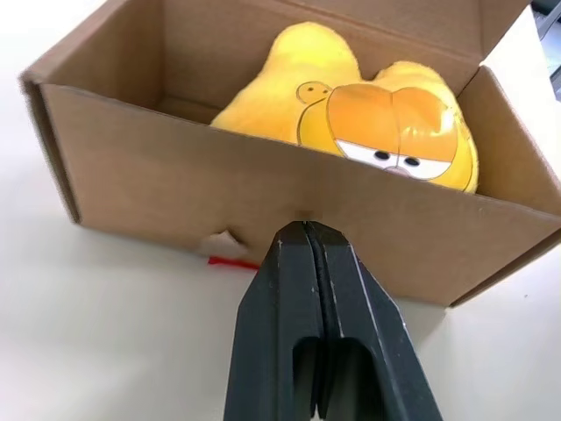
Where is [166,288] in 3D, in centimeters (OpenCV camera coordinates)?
(-3.7, 2.6, 11.4)

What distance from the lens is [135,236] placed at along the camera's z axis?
0.400 ft

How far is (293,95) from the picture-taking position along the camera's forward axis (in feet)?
0.424

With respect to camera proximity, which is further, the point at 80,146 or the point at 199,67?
the point at 199,67

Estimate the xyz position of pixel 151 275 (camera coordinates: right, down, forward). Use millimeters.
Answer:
(-43, 22, 116)

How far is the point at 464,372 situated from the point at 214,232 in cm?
10.4

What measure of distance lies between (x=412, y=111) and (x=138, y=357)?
12.4 cm

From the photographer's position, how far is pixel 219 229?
10.9 cm

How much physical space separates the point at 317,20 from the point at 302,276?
0.141 meters

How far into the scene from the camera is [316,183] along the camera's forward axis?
0.089 m

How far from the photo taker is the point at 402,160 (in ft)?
0.379

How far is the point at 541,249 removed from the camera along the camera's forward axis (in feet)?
0.332

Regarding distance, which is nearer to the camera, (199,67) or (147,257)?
(147,257)

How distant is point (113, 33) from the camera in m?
0.111

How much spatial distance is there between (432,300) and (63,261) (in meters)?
0.134

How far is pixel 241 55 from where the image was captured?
16.8 centimetres

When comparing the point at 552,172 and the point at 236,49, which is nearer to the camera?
the point at 552,172

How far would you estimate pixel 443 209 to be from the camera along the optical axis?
9.3 cm

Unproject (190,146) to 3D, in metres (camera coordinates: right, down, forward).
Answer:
(-0.022, -0.016, 0.085)

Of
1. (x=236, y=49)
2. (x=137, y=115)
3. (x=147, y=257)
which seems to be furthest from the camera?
(x=236, y=49)

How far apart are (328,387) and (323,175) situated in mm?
48

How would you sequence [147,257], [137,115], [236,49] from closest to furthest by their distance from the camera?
[137,115] < [147,257] < [236,49]

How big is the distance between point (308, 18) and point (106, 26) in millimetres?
94
